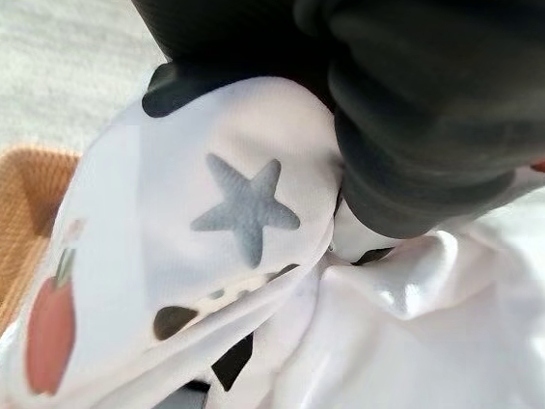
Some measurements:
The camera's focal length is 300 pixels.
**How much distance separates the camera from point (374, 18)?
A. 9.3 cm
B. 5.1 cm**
B

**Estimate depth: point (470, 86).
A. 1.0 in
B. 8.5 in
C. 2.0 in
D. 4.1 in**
C

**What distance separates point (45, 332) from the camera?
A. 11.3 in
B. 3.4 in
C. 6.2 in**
B

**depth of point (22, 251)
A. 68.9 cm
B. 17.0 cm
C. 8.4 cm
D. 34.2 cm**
D

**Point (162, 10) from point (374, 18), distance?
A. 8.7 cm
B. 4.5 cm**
B

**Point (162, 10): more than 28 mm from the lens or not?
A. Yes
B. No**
A

